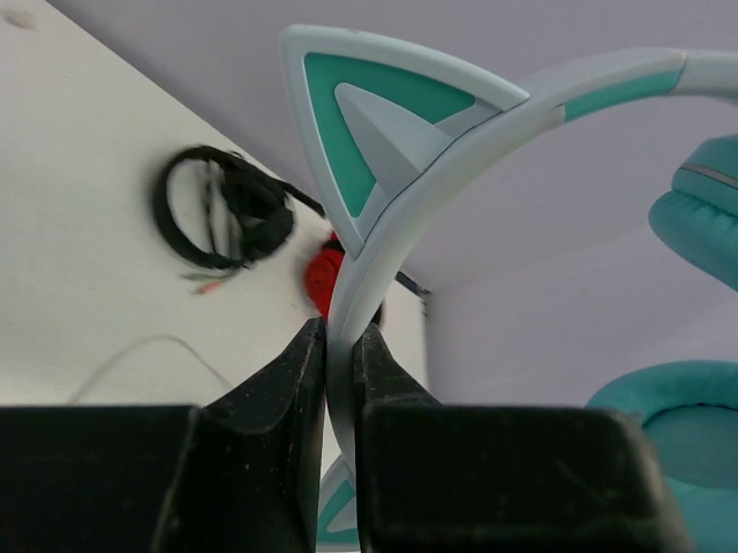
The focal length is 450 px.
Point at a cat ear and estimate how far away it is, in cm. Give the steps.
Position in the image: (381, 103)
Edges: (299, 25), (429, 165)
Size in pixels = √((429 − 299)² + (165 − 25)²) = 191 px
Real size ≈ 4.2 cm
Distance = focal length × real size ÷ size in pixels = 450 × 4.2 ÷ 191 = 9.9 cm
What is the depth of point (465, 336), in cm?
101.3
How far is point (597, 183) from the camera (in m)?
0.770
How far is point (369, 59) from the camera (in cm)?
9.8
